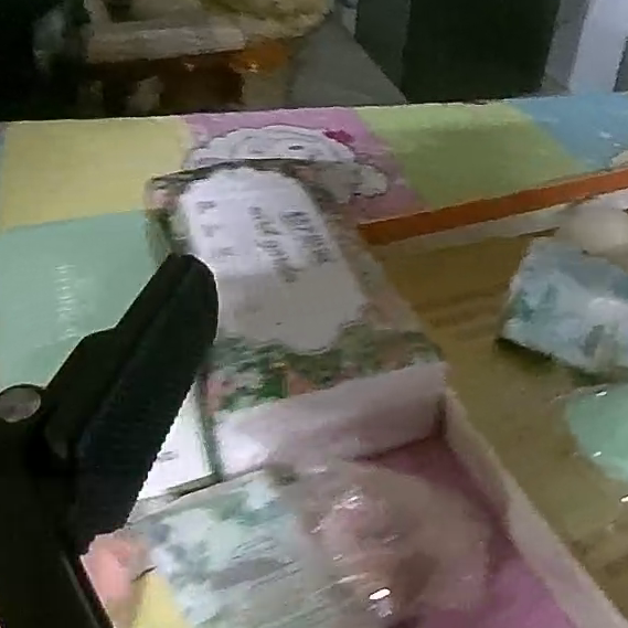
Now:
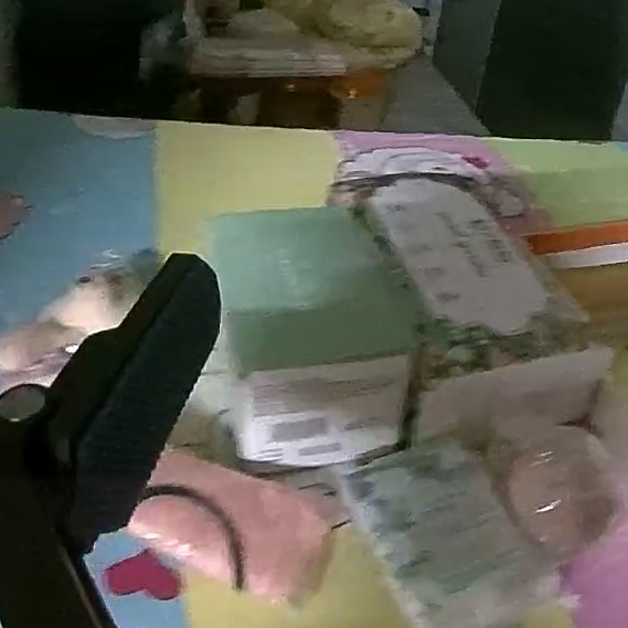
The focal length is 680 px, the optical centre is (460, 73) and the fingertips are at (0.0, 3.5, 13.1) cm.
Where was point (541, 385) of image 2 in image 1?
[361, 408]
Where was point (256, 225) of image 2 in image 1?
[49, 238]
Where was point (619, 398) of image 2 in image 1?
[462, 416]
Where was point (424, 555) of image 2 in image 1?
[225, 611]
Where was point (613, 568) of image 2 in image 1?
[464, 616]
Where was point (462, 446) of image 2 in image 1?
[272, 482]
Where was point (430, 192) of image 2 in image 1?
[249, 183]
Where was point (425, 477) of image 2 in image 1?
[228, 519]
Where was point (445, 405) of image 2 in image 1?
[248, 436]
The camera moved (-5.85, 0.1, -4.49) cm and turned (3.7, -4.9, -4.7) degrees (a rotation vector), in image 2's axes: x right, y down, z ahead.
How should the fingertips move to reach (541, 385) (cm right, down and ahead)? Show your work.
In image 1: (361, 408)
Lens distortion: too large to triangulate
Estimated depth ≈ 24.9 cm
Right of the camera ≈ 3.2 cm
Down from the camera ≈ 12.4 cm
Offset = (right, down, depth) − fingertips = (3.2, 12.4, 24.9) − (0.0, 3.5, 13.1) = (3.2, 8.9, 11.8) cm
Would the fingertips close on that exact spot? no
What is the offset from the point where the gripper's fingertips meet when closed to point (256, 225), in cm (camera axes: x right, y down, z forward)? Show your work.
In image 1: (49, 238)
Lens distortion: too large to triangulate
Estimated depth ≈ 26.8 cm
Right of the camera ≈ -8.4 cm
Down from the camera ≈ 6.3 cm
Offset = (right, down, depth) − fingertips = (-8.4, 6.3, 26.8) − (0.0, 3.5, 13.1) = (-8.4, 2.8, 13.7) cm
Would the fingertips close on that exact spot? no
